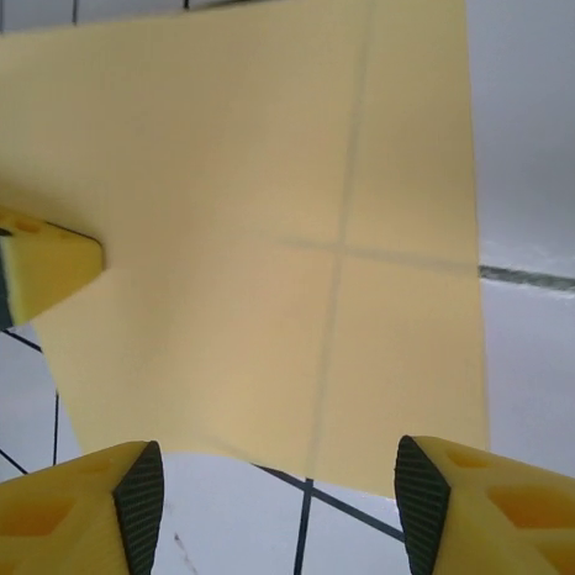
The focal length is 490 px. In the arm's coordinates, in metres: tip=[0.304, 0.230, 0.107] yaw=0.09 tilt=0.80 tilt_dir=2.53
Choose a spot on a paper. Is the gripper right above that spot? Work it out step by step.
Paper: at (262, 158)
Spot straight below the gripper: (445, 387)
Error right in the picture ≈ -0.074 m
Error up in the picture ≈ 0.091 m
Picture right, in the arm's axes = (cos(yaw), sin(yaw)) = (cos(0.09), sin(0.09)) = (0.996, 0.090)
Picture up, in the arm's axes = (-sin(yaw), cos(yaw)) = (-0.090, 0.996)
Move = error right × picture right + error up × picture up = -0.074 × (0.996, 0.090) + 0.091 × (-0.090, 0.996) = (-0.082, 0.084) m
Goal = tip + move = (0.304, 0.230) + (-0.082, 0.084) = (0.222, 0.314) m
Distance to move = √((-0.082)² + 0.084²) = 0.117 m
Lined up (within 0.02 m)? 0.117 ≥ 0.02, so no
